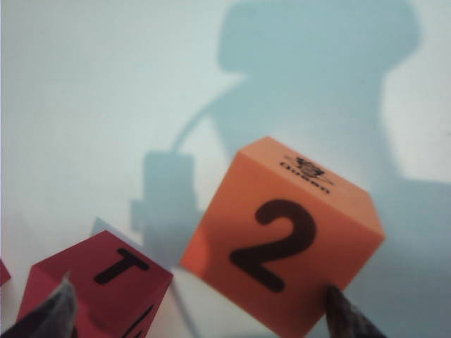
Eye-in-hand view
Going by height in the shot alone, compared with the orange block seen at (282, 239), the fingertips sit lower.
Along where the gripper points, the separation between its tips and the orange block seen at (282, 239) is 0.7 in.
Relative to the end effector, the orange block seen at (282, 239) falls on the right.
